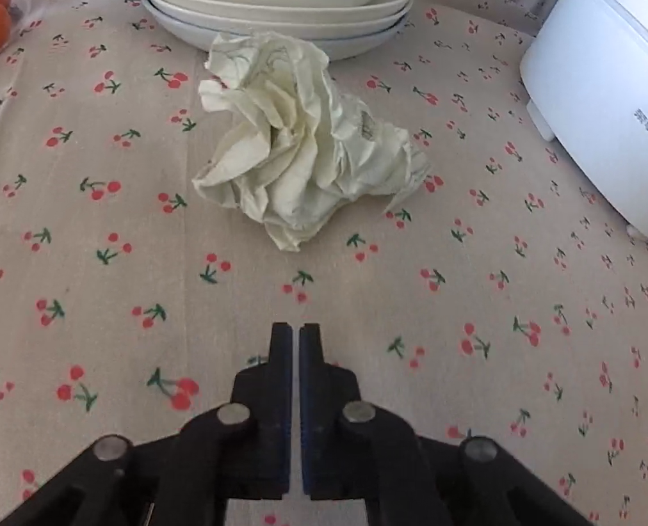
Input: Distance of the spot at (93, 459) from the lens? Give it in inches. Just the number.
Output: 2.4
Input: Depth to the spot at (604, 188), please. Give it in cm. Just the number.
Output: 22.1
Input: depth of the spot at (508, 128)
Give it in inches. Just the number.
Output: 9.5
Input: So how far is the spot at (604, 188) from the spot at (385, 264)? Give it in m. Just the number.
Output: 0.191
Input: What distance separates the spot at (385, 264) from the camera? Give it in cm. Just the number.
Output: 15.6
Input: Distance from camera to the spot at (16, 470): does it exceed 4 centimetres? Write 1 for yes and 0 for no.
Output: 1
